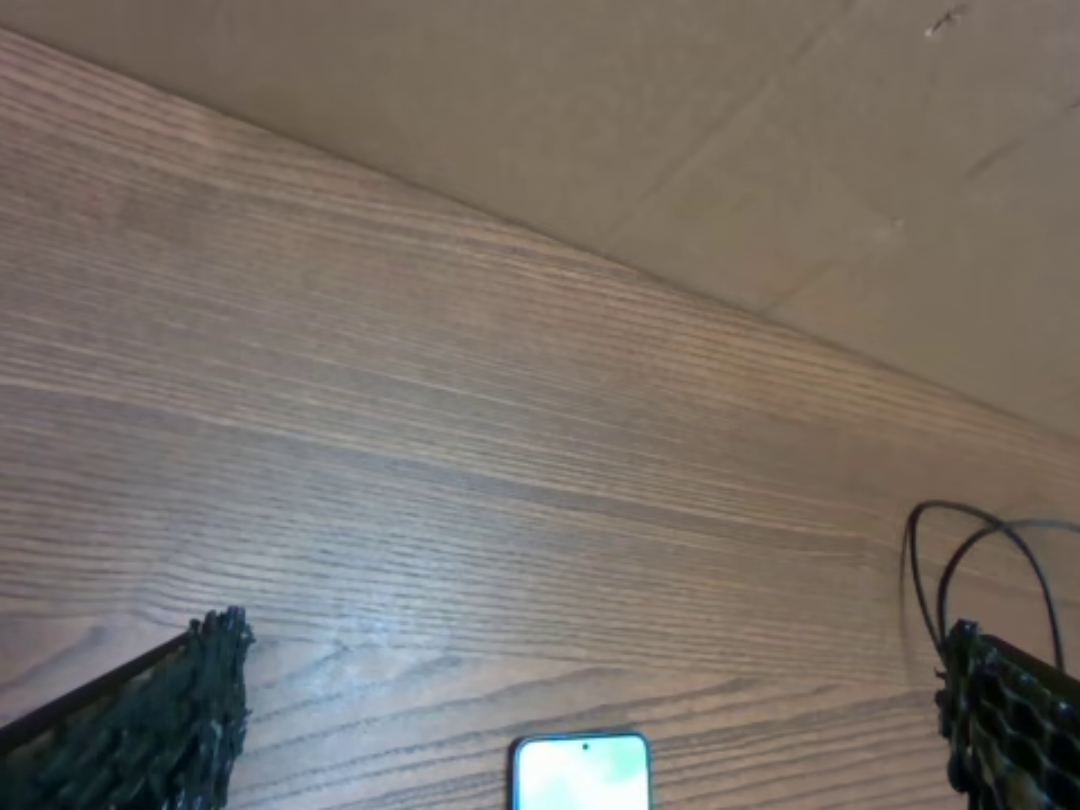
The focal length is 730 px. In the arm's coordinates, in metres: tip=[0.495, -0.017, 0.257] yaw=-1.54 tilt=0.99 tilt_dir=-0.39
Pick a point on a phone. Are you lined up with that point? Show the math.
Phone: at (579, 772)
Going straight down, the gripper lands at: (260, 701)
Error right in the image ≈ 0.147 m
Error up in the image ≈ -0.028 m
Image right, in the arm's axes = (cos(yaw), sin(yaw)) = (cos(-1.54), sin(-1.54)) = (0.031, -1.000)
Image up, in the arm's axes = (-sin(yaw), cos(yaw)) = (1.000, 0.031)
Move = error right * image right + error up * image up = 0.147 * (0.031, -1.000) + (-0.028) * (1.000, 0.031) = (-0.023, -0.148) m
Goal = tip + move = (0.495, -0.017) + (-0.023, -0.148) = (0.472, -0.165) m
Length of the move = sqrt((-0.023)^2 + (-0.148)^2) = 0.150 m
Lined up (within 0.02 m)? 0.150 >= 0.02, so no
